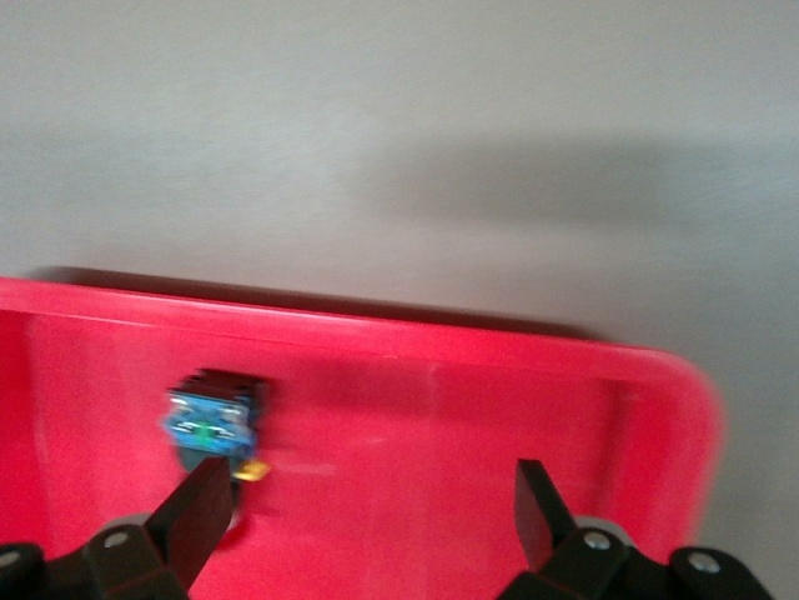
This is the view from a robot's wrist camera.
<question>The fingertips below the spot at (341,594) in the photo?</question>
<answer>No.</answer>
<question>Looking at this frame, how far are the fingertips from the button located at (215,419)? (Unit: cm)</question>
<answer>Around 8.0 cm.</answer>
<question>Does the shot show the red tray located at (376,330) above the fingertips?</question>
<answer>Yes.</answer>
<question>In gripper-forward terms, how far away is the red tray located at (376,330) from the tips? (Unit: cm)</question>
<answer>Around 2.8 cm.</answer>
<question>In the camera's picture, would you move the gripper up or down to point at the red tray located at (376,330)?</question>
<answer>Up.</answer>
